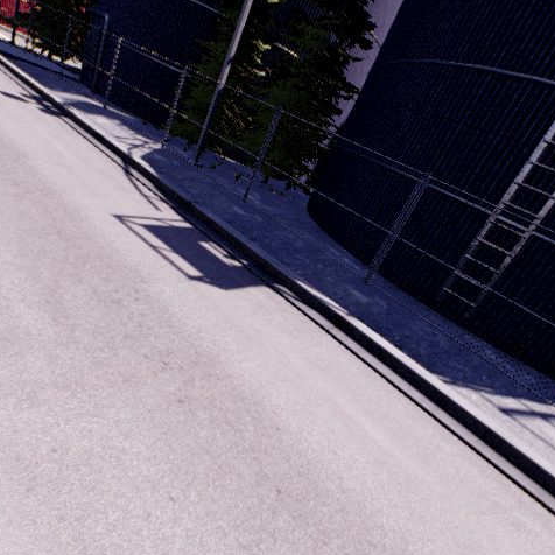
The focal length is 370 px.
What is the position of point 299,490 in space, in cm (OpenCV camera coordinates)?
(20, 198, 336)

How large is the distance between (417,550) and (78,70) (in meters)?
35.6

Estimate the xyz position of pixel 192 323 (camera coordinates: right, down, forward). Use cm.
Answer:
(-117, 65, 510)

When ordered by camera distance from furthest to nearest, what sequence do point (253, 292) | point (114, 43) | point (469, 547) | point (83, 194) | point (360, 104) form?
point (114, 43) > point (360, 104) > point (83, 194) > point (253, 292) > point (469, 547)

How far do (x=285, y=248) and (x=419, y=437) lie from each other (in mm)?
6412

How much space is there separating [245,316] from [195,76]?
15956 mm

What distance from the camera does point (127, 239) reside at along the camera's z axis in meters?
6.61

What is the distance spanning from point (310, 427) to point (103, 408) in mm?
2235

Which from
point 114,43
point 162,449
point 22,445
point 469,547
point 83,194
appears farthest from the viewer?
point 114,43

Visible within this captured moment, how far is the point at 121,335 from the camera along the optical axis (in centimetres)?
425

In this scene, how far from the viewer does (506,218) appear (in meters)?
9.73

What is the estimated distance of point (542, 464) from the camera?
16.8 feet

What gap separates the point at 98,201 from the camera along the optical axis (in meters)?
7.65

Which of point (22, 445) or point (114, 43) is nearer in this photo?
point (22, 445)

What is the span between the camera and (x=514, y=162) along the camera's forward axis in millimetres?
9624

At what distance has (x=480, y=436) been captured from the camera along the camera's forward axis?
5.53 metres

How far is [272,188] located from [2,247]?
580 inches

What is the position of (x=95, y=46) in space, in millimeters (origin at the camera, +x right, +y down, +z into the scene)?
(-10240, -12878, 21439)

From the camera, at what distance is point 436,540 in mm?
3520

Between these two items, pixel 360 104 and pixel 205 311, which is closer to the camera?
pixel 205 311

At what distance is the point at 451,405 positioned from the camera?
5.78 meters

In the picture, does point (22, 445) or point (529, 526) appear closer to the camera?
point (22, 445)

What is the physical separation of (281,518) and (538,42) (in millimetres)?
11732
